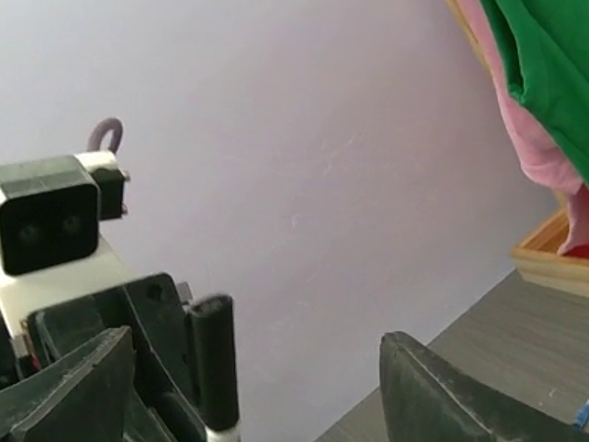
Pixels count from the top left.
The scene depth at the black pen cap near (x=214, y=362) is 16.7 centimetres.
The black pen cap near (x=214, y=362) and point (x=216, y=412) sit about 1.7 centimetres from each other.
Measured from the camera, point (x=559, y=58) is 48.1 centimetres away.
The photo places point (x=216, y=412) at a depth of 17.1 centimetres.
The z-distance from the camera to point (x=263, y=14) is 82.1 centimetres.
